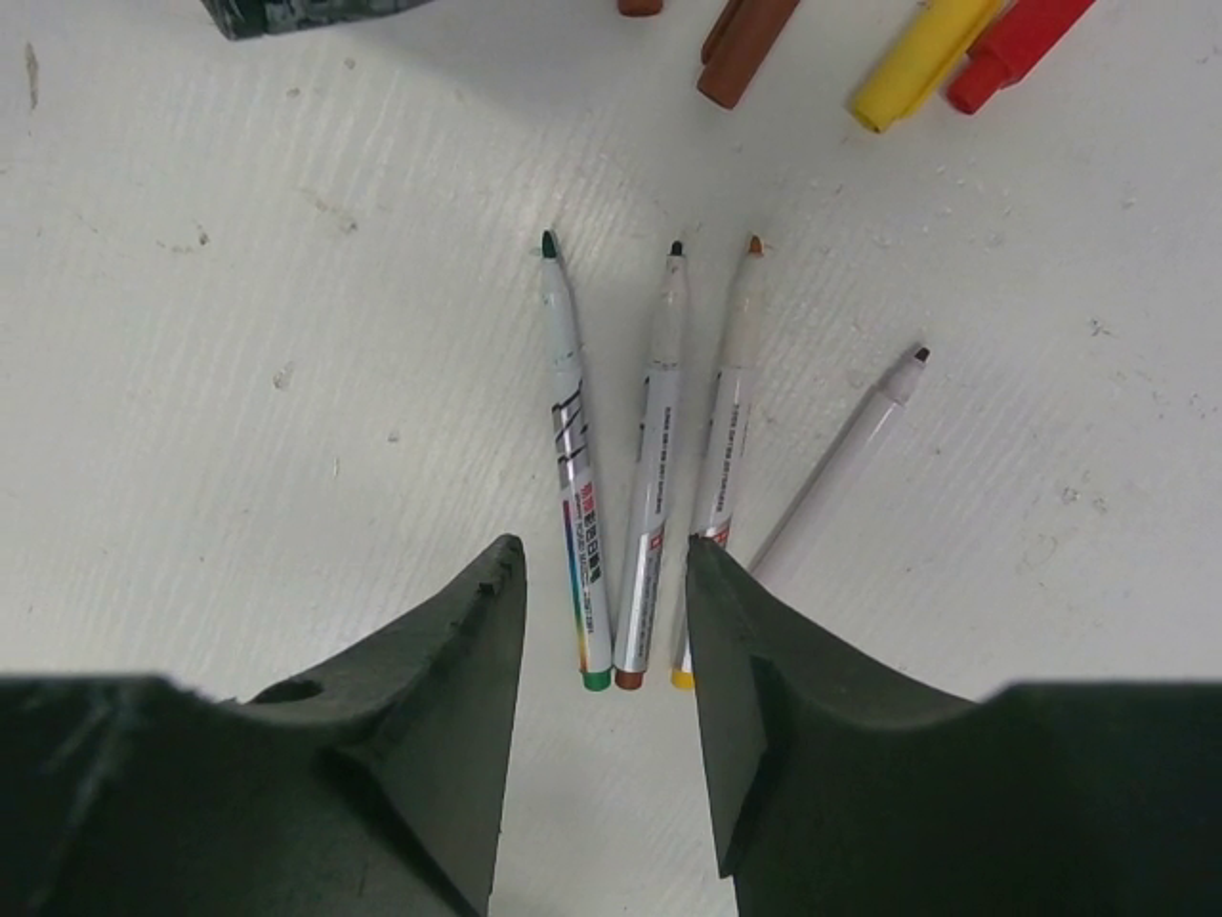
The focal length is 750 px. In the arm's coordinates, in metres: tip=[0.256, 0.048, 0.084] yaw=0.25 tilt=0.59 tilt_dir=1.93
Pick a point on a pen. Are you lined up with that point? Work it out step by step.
Pen: pixel (663, 373)
Going straight down, the gripper lands at: (627, 456)
Gap right in the picture ≈ 0.010 m
Gap up in the picture ≈ 0.024 m
Picture right, in the arm's axes = (cos(yaw), sin(yaw)) = (cos(0.25), sin(0.25)) = (0.969, 0.247)
Picture up, in the arm's axes = (-sin(yaw), cos(yaw)) = (-0.247, 0.969)
Move = gap right × picture right + gap up × picture up = 0.010 × (0.969, 0.247) + 0.024 × (-0.247, 0.969) = (0.004, 0.026) m
New position = tip + move = (0.256, 0.048) + (0.004, 0.026) = (0.260, 0.074) m
Length of the move = √(0.004² + 0.026²) = 0.026 m
Lined up (within 0.02 m)? 0.026 ≥ 0.02, so no
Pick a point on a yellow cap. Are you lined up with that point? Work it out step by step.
Yellow cap: pixel (923, 58)
Going straight down, the gripper lands at: (627, 456)
Gap right in the picture ≈ 0.069 m
Gap up in the picture ≈ 0.099 m
Picture right, in the arm's axes = (cos(yaw), sin(yaw)) = (cos(0.25), sin(0.25)) = (0.969, 0.247)
Picture up, in the arm's axes = (-sin(yaw), cos(yaw)) = (-0.247, 0.969)
Move = gap right × picture right + gap up × picture up = 0.069 × (0.969, 0.247) + 0.099 × (-0.247, 0.969) = (0.042, 0.113) m
New position = tip + move = (0.256, 0.048) + (0.042, 0.113) = (0.298, 0.161) m
Length of the move = √(0.042² + 0.113²) = 0.121 m
Lined up (within 0.02 m)? 0.121 ≥ 0.02, so no
